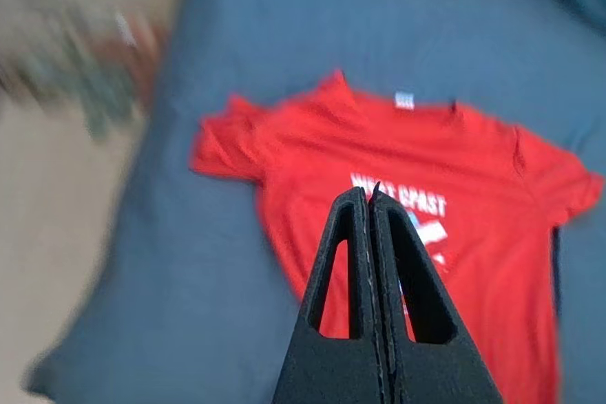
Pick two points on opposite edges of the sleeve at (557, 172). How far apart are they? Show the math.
Real size ≈ 14.3 cm
Edge pixels: (532, 133), (583, 211)
Apparent size = √((583 - 532)² + (211 - 133)²) = 93 px
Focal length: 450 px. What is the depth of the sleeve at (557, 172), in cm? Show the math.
Distance from the camera = focal length × real size / apparent size = 450 × 14.3 / 93 = 69.2 cm
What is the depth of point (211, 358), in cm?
42.5
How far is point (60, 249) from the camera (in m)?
0.937
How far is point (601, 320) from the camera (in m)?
0.580
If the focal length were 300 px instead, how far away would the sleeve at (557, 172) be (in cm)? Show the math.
Distance from the camera = focal length × real size / apparent size = 300 × 14.3 / 93 = 46.1 cm
